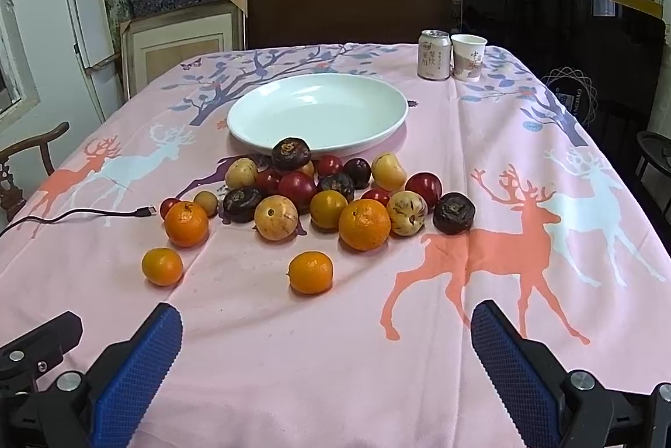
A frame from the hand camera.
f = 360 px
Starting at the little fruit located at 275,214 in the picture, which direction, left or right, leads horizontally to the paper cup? right
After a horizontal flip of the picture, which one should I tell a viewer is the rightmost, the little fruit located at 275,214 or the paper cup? the little fruit
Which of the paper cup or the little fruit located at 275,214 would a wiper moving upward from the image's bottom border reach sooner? the little fruit
